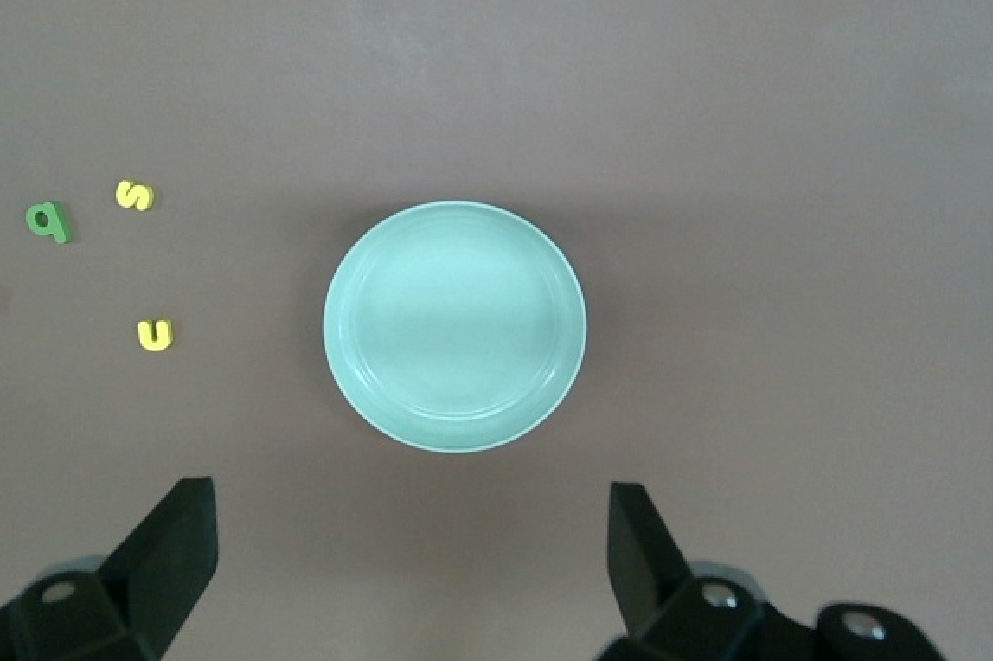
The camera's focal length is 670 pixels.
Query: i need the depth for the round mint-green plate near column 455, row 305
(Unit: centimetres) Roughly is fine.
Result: 52 centimetres or so.
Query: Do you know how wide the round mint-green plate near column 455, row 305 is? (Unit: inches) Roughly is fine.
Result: Close to 8 inches.
